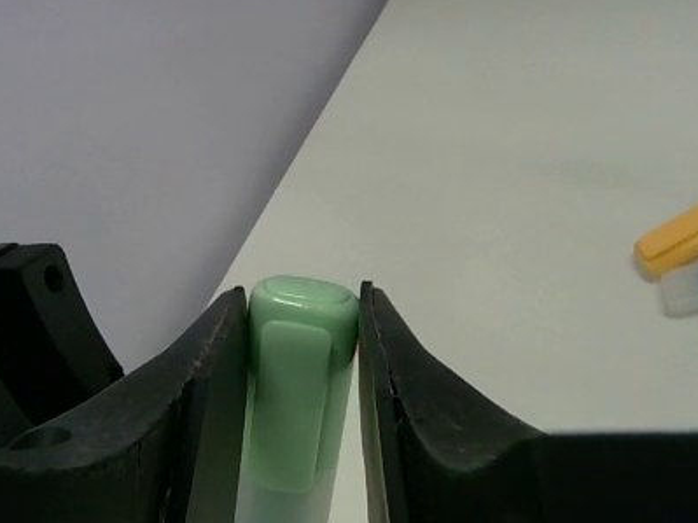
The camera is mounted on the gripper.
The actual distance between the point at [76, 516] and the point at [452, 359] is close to 396 millimeters.
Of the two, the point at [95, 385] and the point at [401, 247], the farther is the point at [401, 247].
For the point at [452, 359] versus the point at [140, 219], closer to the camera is the point at [452, 359].
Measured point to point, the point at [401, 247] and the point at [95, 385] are 346 millimeters apart.
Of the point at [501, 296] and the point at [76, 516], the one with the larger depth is the point at [501, 296].
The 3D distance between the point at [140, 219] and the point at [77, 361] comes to 463 millimeters.
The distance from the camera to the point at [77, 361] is 180 millimeters.
